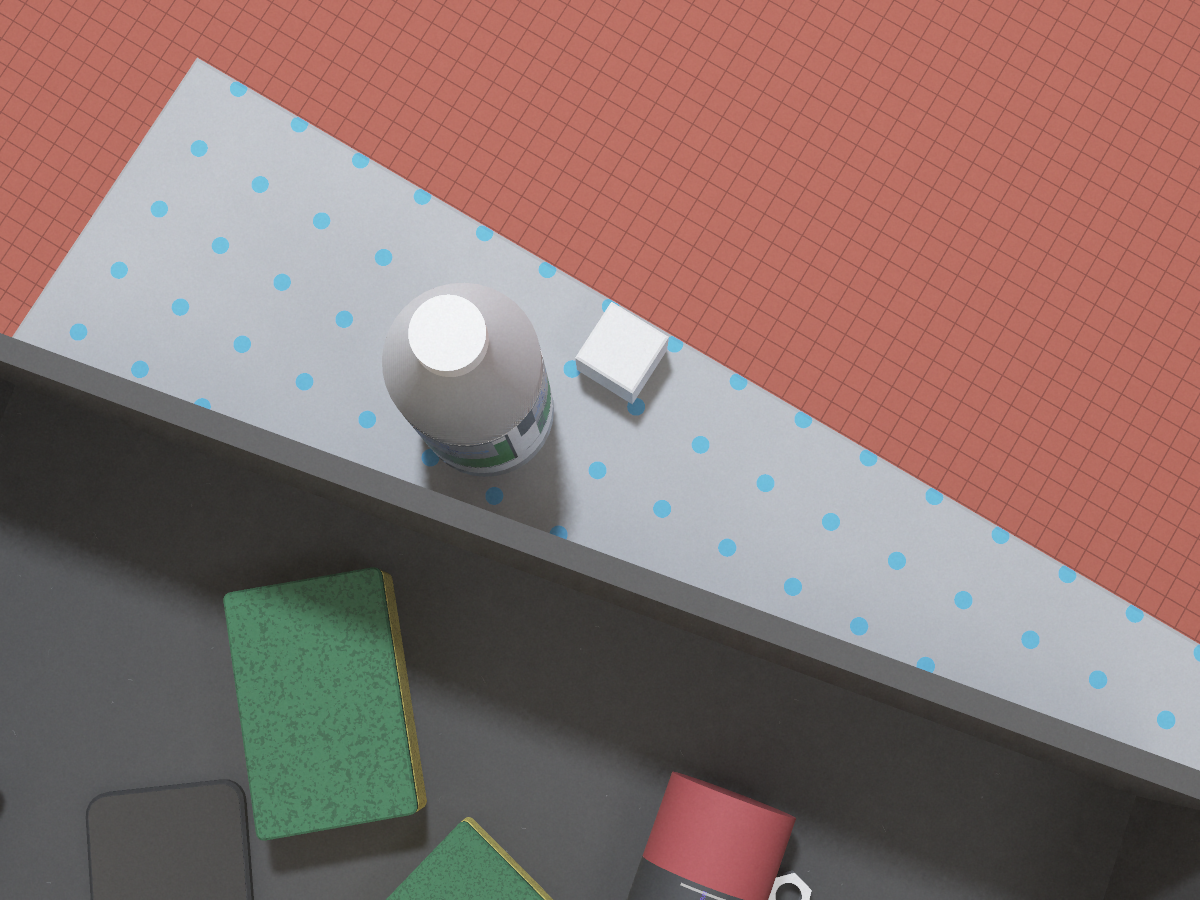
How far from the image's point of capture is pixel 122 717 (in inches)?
30.84

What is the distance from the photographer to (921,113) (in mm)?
1784

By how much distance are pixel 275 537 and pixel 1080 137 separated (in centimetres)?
125.8

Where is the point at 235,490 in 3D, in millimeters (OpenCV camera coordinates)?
(-179, 20, 798)

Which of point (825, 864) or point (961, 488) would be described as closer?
point (825, 864)

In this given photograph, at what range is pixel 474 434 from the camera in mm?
674

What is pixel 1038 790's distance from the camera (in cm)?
77.2

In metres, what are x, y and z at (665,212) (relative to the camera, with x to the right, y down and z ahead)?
(0.071, -0.259, 1.773)

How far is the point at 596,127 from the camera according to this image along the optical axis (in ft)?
5.865

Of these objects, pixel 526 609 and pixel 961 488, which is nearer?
pixel 526 609

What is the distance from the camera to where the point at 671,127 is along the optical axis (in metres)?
1.786

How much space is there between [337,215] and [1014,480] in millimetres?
1082

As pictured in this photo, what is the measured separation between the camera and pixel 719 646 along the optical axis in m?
0.784

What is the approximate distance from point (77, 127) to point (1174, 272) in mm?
1209

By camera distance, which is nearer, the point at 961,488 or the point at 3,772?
the point at 3,772

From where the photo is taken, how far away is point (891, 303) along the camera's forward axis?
1755 millimetres

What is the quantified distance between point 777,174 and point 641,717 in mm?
1100

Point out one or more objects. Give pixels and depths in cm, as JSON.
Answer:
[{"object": "sponge", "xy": [324, 703], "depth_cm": 74.4}]
